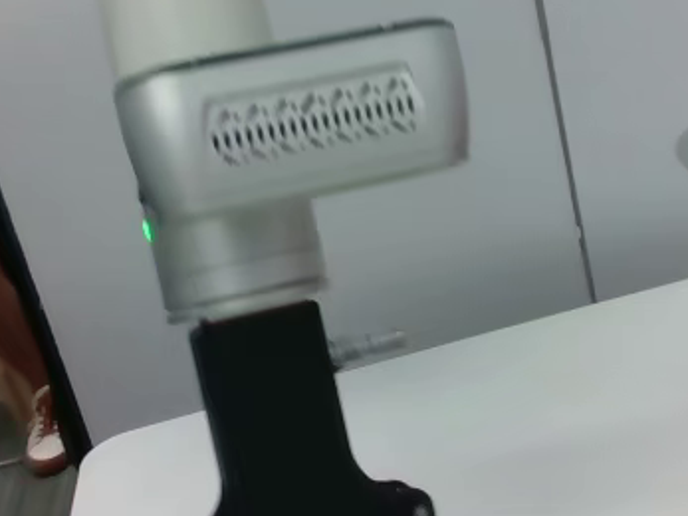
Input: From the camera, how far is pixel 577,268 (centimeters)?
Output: About 85.6cm.
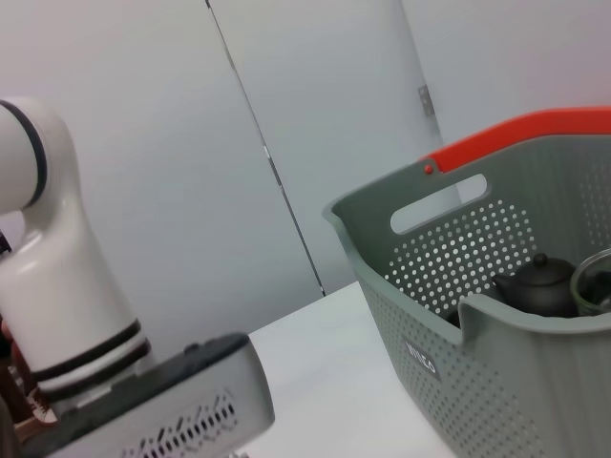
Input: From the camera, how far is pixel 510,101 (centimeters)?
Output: About 70.4cm.
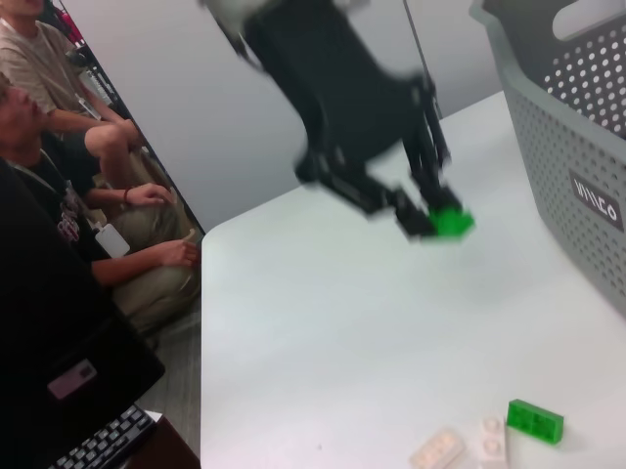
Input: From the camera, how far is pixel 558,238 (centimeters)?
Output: About 46.4cm.
